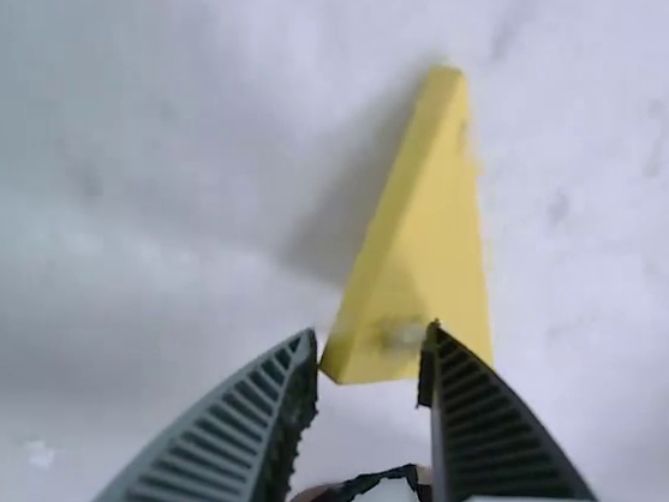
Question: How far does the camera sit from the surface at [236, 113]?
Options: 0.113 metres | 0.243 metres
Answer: 0.113 metres

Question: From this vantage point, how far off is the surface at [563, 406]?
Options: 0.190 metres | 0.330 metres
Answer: 0.190 metres

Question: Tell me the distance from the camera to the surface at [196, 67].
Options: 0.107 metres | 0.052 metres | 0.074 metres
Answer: 0.107 metres

